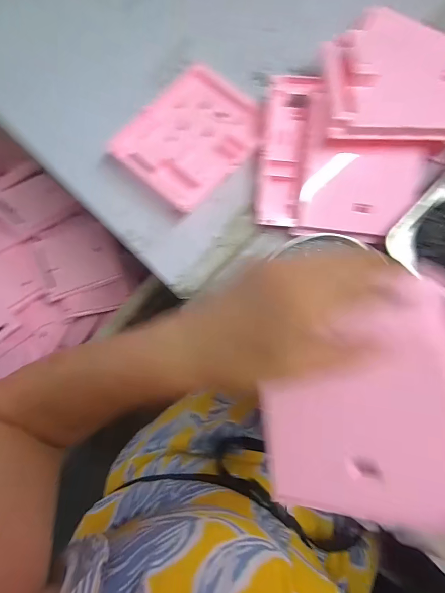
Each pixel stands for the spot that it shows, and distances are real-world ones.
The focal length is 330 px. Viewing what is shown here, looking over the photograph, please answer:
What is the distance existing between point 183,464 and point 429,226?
0.388m

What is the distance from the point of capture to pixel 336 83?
0.355 meters

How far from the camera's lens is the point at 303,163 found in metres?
0.376

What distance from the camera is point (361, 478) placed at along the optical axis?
22.1 cm

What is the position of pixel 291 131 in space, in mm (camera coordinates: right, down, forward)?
(74, -182, 383)

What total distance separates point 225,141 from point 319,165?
0.110 meters

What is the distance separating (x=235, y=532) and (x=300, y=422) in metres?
0.091

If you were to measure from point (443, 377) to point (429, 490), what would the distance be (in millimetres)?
69

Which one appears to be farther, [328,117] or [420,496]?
[328,117]

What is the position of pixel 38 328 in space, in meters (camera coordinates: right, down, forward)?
(-0.395, 0.069, 0.679)

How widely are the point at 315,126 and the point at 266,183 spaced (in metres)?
0.074

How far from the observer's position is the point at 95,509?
0.378 m

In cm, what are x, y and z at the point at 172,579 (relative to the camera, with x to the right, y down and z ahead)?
(-2.9, 16.4, 18.2)

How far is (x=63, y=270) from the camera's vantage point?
675mm

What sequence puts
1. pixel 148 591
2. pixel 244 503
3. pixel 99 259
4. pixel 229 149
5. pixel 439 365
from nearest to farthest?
pixel 148 591
pixel 439 365
pixel 244 503
pixel 229 149
pixel 99 259

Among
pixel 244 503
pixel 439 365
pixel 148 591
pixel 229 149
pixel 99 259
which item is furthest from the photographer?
pixel 99 259

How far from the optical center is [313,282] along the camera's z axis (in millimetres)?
192

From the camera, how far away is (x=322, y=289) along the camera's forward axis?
7.48 inches

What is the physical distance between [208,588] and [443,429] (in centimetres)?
16.5

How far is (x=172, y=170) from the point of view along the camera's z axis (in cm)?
38.8

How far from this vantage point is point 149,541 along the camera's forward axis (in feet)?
0.706

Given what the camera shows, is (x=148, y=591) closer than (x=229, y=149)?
Yes

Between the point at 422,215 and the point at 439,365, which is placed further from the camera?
the point at 422,215
